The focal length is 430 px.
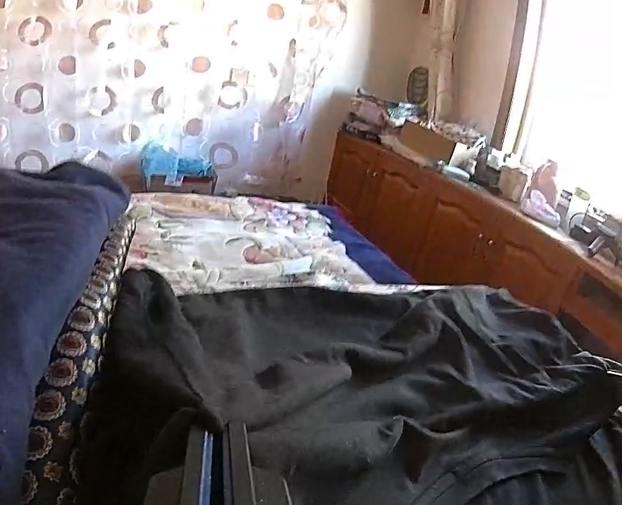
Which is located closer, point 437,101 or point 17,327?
point 17,327

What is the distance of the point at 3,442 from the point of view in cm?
9.8

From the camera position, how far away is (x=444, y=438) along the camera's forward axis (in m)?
0.265

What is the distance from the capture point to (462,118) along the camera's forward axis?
2101 millimetres

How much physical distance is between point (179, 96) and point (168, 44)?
0.257 meters

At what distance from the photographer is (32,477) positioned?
11.1 centimetres

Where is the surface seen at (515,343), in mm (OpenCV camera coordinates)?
(208, 80, 392)

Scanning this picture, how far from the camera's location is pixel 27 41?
1399 millimetres

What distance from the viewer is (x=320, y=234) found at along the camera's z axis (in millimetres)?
1374

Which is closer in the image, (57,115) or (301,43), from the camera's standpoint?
(57,115)

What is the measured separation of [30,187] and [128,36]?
5.841ft

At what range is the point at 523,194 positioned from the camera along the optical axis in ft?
5.362

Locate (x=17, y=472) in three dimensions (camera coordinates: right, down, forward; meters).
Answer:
(-0.090, 0.067, 0.099)

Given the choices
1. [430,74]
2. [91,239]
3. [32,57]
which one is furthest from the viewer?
[430,74]

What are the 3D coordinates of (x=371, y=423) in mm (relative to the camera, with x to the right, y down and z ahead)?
(41, 104, 253)

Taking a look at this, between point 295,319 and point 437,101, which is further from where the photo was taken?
point 437,101

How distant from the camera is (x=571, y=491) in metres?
0.245

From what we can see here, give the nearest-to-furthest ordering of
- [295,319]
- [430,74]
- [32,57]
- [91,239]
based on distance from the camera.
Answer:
[91,239] → [295,319] → [32,57] → [430,74]

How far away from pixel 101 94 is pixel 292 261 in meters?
1.249

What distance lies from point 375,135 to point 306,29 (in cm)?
63.9

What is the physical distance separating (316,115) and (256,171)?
450mm

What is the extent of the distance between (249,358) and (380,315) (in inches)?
6.26

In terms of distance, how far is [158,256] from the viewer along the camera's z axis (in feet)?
3.319
